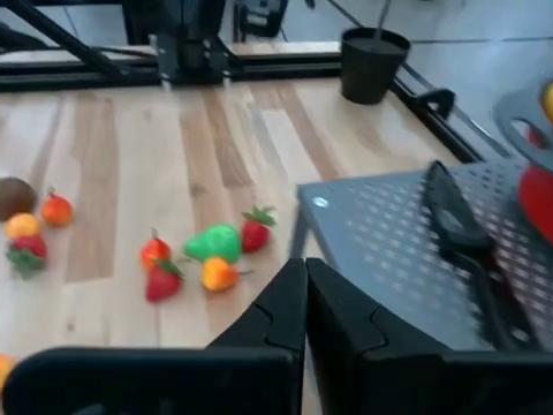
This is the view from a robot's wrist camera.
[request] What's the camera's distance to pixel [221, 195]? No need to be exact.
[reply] 19 in.
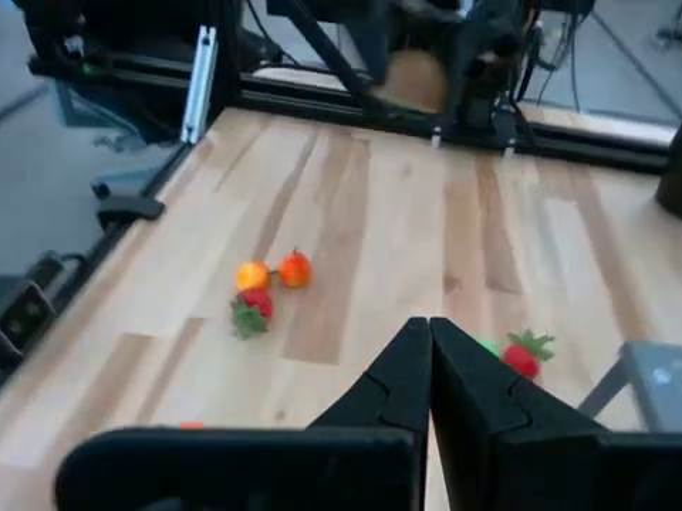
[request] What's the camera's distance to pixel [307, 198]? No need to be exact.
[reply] 21 in.
